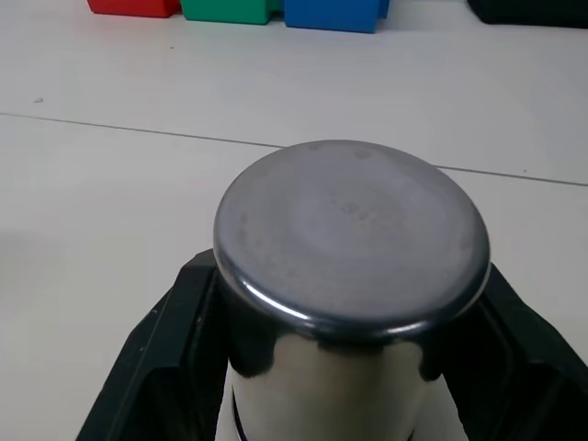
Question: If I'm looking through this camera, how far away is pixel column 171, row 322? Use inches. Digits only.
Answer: 2.4

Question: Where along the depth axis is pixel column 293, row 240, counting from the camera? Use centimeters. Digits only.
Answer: 6.1

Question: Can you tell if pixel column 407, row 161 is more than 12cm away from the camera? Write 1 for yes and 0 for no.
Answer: 0

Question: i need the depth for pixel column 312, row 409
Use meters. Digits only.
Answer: 0.066

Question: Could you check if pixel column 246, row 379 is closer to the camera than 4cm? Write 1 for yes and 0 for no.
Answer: 0

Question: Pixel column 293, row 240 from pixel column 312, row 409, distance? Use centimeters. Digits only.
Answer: 3.2

